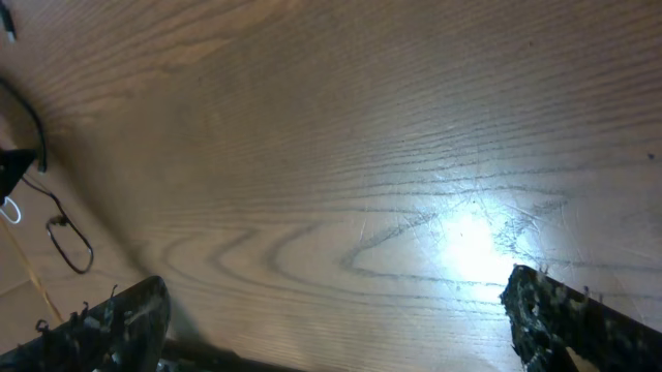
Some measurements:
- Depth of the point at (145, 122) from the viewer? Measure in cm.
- 38.9 centimeters
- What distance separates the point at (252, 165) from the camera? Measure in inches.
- 13.1 inches
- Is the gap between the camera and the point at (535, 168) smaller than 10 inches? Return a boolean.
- true
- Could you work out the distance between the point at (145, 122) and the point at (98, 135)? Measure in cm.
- 11.3 centimeters
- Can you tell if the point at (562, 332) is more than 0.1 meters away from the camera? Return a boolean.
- false
